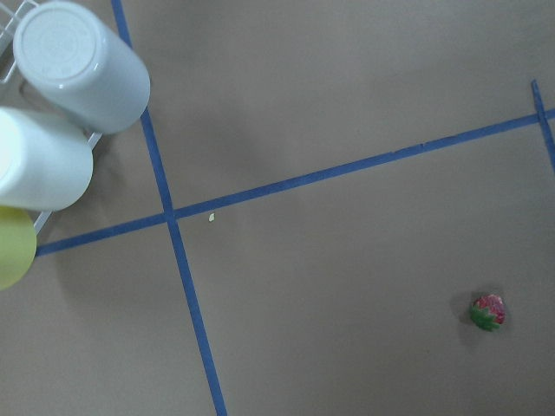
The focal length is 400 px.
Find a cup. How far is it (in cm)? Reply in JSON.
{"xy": [68, 54], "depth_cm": 24.7}
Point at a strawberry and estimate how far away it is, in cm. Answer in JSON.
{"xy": [488, 308], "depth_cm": 38.5}
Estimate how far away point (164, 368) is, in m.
0.389
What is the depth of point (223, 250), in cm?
39.9
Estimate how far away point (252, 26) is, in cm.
41.3
